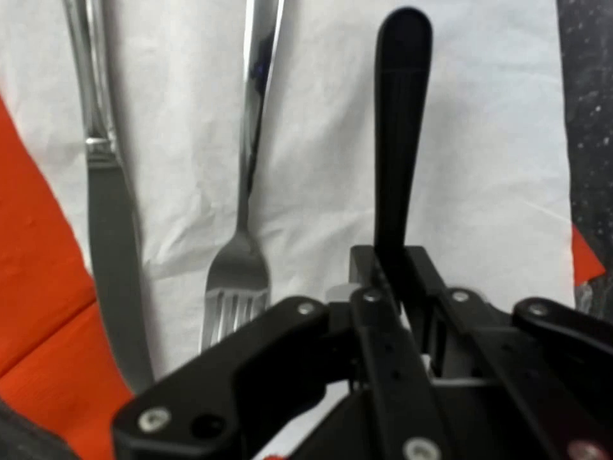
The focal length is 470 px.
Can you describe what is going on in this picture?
A black gripper reaches in from the bottom of the view and appears to hold a utensil with a black handle. A silver knife and a silver fork lie to its left on a crinkled white napkin. An orange-red material and a dark speckled surface show around the edges.
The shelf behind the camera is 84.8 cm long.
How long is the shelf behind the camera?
The shelf is 84.8 cm long.
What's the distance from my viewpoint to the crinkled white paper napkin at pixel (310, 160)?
The crinkled white paper napkin at pixel (310, 160) has a depth from the camera of 6.9 inches.
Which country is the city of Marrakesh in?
Morocco
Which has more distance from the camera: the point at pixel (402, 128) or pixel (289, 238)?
Seen from the camera, of pixel (289, 238) and the point at pixel (402, 128) the further one is pixel (289, 238).
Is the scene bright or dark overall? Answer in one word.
Bright
